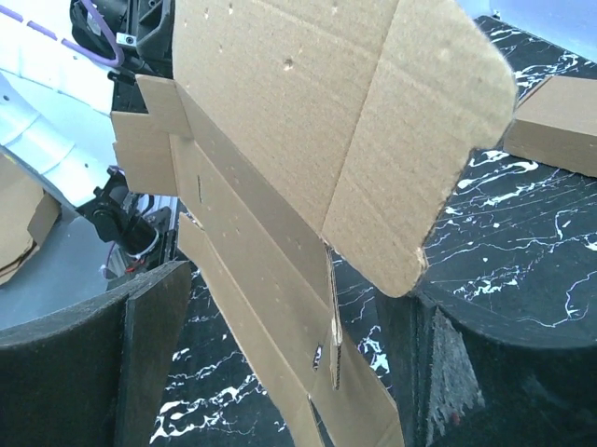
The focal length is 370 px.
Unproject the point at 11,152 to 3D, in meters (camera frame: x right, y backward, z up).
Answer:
(-0.384, -0.484, 0.100)

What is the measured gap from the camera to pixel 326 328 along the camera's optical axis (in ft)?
0.587

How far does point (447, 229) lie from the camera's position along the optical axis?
43.1 cm

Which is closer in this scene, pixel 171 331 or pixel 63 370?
pixel 63 370

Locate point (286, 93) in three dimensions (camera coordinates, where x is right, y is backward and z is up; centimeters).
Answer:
(-0.5, -14.0, 5.1)

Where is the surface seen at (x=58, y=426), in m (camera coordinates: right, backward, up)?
(-0.050, -0.075, -0.041)

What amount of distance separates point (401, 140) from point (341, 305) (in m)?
0.345

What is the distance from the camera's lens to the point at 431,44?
83 mm

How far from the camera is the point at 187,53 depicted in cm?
22.5

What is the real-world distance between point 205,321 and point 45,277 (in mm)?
481

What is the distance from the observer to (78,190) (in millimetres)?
529

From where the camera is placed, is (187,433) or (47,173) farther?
(47,173)

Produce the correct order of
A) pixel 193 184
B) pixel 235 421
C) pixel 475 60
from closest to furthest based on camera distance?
1. pixel 475 60
2. pixel 193 184
3. pixel 235 421

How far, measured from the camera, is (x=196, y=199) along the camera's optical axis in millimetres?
327

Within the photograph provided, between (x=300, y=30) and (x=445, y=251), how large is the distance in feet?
1.130

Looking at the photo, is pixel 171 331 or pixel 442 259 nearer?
pixel 171 331

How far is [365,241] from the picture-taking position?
0.374 feet

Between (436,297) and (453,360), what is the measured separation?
19 millimetres

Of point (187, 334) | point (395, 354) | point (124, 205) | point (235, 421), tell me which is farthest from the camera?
point (124, 205)

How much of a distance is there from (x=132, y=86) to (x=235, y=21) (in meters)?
0.291

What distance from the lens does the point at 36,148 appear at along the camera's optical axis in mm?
487

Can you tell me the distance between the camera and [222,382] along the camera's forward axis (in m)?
0.416

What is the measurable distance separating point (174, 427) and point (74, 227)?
0.638 metres
